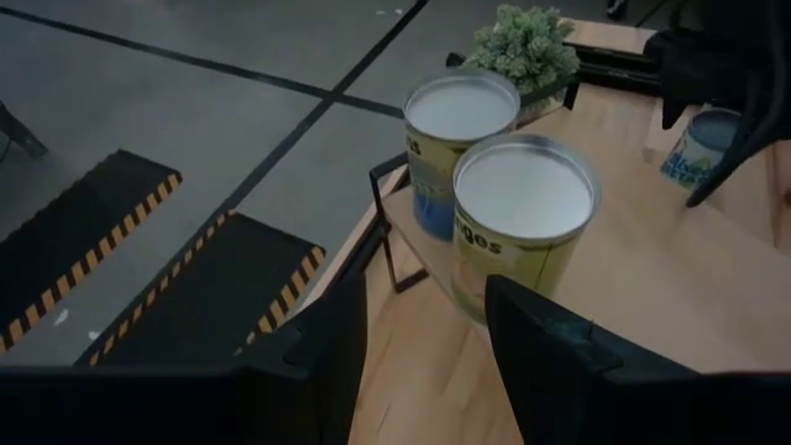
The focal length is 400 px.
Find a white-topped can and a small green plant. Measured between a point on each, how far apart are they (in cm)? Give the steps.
White-topped can: at (525, 181), depth: about 19.1 cm
Small green plant: at (520, 50), depth: about 46.9 cm
Gap across the image: about 20.4 cm
Depth gap = 46.9 - 19.1 = 27.8 cm
Straight-line distance = sqrt(gap across the image^2 + depth gap^2) = sqrt(20.4^2 + 27.8^2) = 34.5 cm
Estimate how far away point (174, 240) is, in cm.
159.7
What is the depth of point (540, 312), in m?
0.081
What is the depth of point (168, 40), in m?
2.658
